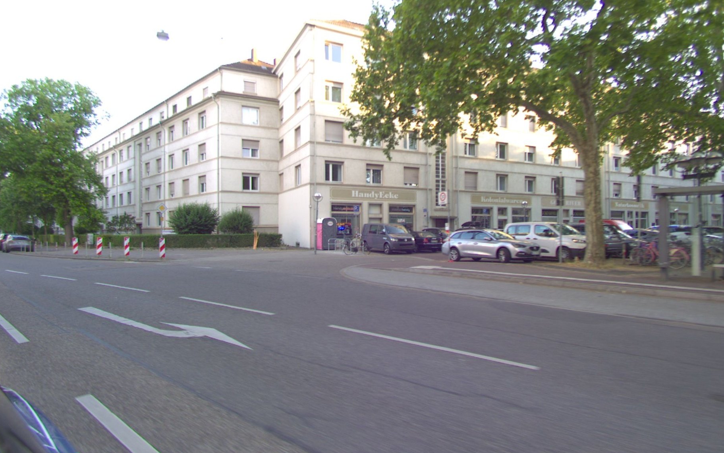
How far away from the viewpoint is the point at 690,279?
11228 mm

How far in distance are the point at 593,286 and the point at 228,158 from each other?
1244 inches

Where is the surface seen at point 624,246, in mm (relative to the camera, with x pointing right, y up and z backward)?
(10275, -769, -15769)

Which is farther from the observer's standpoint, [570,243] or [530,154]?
[530,154]

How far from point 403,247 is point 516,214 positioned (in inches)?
884

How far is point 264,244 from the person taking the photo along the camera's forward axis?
28500 millimetres

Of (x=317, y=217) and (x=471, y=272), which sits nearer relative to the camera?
(x=471, y=272)

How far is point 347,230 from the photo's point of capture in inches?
1237

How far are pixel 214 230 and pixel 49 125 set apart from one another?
815 inches

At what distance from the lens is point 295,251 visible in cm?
2841

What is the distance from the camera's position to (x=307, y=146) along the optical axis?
29.6 m

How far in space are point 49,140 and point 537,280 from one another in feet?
141

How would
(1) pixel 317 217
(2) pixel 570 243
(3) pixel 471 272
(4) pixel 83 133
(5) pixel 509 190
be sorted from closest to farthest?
(3) pixel 471 272, (2) pixel 570 243, (1) pixel 317 217, (5) pixel 509 190, (4) pixel 83 133

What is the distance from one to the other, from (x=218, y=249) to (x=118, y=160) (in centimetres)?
3783

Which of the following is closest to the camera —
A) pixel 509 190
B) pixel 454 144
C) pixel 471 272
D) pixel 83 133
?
pixel 471 272

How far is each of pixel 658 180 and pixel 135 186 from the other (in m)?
66.2

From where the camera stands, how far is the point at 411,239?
2532 cm

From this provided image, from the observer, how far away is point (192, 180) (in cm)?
3895

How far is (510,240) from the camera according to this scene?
53.9ft

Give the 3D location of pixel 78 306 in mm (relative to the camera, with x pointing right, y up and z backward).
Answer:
(-5697, -1568, -7833)

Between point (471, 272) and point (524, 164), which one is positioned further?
point (524, 164)

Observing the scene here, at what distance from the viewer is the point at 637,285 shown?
10210 millimetres

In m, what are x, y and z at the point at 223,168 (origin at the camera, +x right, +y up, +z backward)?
(-12.40, 5.01, -35.16)
